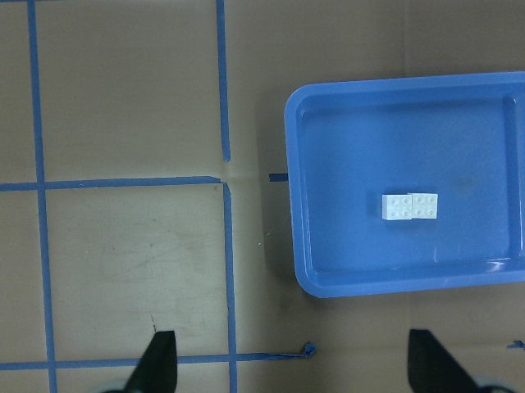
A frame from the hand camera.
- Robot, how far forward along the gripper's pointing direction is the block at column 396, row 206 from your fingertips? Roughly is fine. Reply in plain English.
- In the gripper's forward direction, the gap from the tips to the block at column 396, row 206 measures 13 inches.
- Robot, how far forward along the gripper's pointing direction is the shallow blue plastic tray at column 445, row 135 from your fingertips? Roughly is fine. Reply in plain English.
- In the gripper's forward direction, the gap from the tips to the shallow blue plastic tray at column 445, row 135 measures 14 inches.
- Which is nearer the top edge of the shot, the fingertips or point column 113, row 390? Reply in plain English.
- The fingertips are nearer the top of the shot than point column 113, row 390.
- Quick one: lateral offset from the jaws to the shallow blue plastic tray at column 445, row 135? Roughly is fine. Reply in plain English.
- The left-right offset of the shallow blue plastic tray at column 445, row 135 with respect to the end effector is 9 inches right.
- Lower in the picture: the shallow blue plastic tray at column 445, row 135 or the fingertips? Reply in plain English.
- The fingertips are lower in the picture.
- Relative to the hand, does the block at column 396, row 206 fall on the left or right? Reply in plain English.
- For alignment with the block at column 396, row 206, the direction of travel is right.
